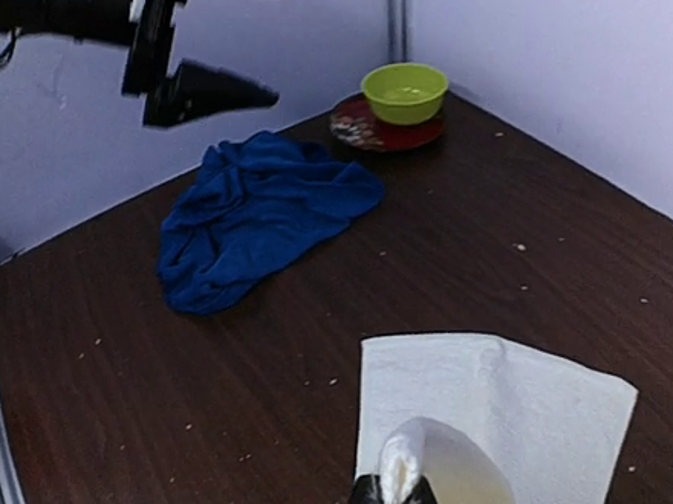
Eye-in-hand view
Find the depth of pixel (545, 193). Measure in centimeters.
56.2
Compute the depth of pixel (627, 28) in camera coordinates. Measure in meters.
0.451
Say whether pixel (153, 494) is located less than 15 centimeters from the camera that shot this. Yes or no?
no
